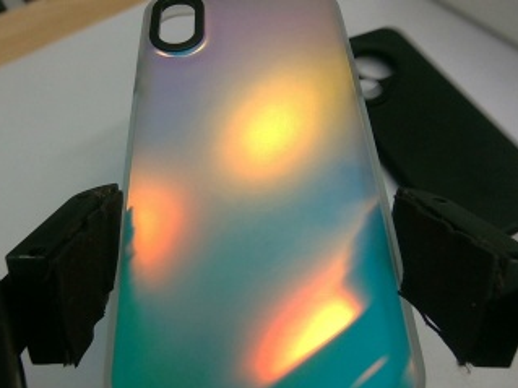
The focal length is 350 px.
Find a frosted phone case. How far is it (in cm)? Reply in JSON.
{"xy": [259, 304], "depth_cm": 7.9}
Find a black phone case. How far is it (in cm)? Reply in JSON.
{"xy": [450, 158], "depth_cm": 20.1}
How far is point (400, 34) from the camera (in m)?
0.251
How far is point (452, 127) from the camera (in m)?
0.211
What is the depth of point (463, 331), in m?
0.065
